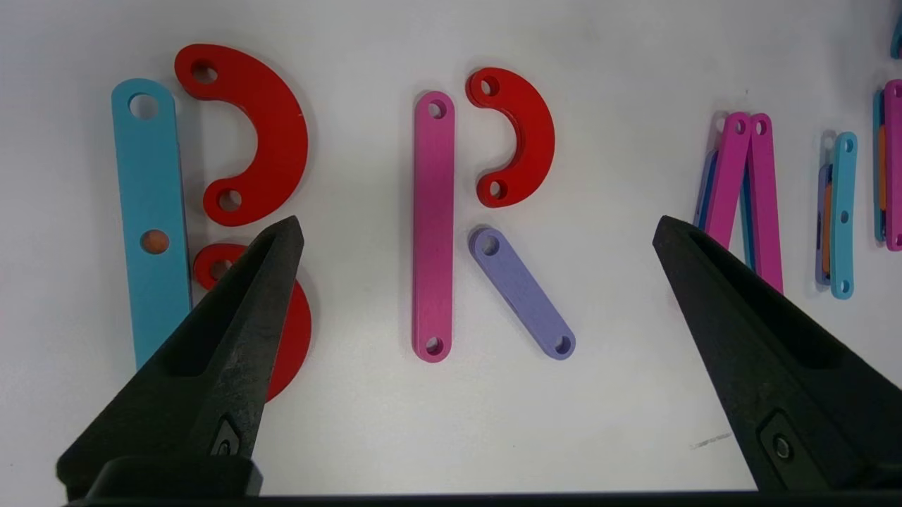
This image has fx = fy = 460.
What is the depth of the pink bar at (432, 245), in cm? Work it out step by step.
Actual size ≈ 13.0 cm
Endpoints: (432, 362), (434, 91)
Size in pixels = sqrt((434 - 432)^2 + (362 - 91)^2) = 271 px
Distance from the camera = focal length * actual size / size in pixels = 460 * 13.0 / 271 = 22.1 cm
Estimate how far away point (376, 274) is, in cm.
21.6
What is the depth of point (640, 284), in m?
0.274
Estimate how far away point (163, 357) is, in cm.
7.5
